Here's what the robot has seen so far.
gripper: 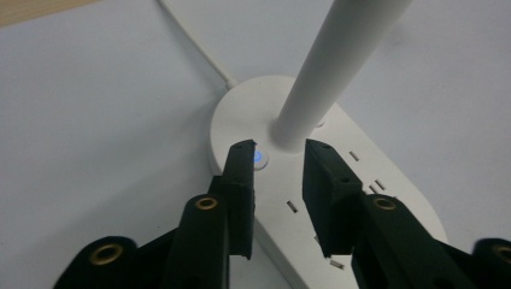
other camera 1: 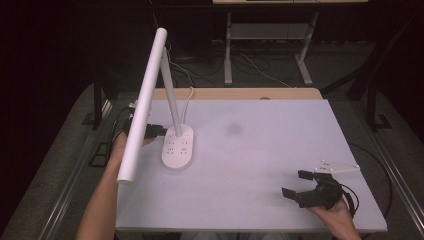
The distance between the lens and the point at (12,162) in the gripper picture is 16.7 centimetres.
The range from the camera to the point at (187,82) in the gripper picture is 21.3 centimetres.
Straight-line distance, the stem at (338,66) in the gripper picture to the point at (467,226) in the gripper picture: 19.1 centimetres.
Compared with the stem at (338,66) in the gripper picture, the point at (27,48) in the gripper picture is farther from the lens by 10.0 centimetres.
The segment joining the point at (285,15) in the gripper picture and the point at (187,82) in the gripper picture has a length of 13.0 centimetres.
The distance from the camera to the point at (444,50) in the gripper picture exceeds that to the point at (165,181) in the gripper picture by 10.8 centimetres.
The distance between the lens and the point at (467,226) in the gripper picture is 20.2 centimetres.
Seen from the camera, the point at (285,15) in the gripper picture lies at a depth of 26.6 centimetres.
